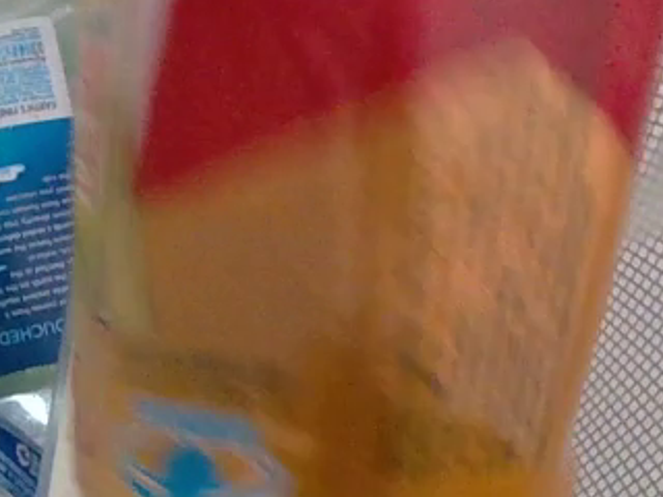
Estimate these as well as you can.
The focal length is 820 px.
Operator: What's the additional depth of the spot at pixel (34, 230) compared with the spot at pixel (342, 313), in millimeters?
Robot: 133 millimetres more distance.
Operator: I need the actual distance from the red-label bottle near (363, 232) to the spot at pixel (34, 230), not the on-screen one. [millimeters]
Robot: Around 155 millimetres.
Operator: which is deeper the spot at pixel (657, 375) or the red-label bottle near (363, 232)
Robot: The spot at pixel (657, 375) is deeper.
